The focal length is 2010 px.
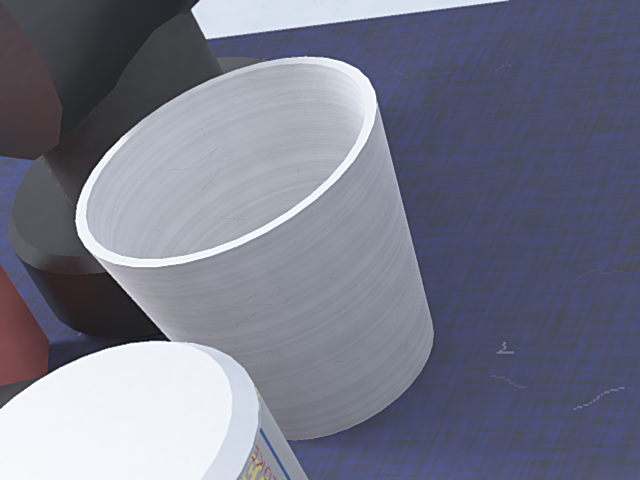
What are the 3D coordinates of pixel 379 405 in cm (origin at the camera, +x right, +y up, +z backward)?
(1.6, -4.6, -55.8)

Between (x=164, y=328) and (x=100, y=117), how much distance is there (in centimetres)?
8.9

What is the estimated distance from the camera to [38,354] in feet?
2.092

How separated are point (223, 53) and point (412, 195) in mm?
153

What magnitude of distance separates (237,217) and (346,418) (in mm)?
74

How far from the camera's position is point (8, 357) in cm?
61.0

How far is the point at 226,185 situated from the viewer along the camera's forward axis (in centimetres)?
58.9

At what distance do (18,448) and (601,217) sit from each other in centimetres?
22.9

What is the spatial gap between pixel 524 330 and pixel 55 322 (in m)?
0.176

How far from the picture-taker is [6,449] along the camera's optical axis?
41.9 cm

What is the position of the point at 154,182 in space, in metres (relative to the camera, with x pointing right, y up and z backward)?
(-0.048, 0.017, -0.578)

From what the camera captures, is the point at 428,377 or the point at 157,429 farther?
the point at 428,377

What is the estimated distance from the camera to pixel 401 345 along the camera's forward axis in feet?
1.819

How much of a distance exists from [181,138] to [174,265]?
7.8 centimetres

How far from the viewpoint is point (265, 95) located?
57.8 cm

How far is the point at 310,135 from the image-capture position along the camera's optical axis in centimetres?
57.9

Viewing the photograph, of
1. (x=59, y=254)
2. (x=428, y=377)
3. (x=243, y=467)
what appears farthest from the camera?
(x=59, y=254)

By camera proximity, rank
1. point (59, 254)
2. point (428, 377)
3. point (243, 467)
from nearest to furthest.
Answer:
point (243, 467), point (428, 377), point (59, 254)

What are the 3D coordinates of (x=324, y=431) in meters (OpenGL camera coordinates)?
(0.001, -0.053, -0.559)

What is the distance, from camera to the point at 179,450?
1.298 feet

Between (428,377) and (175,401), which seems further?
(428,377)

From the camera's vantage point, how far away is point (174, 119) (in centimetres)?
57.9

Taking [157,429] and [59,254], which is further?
[59,254]
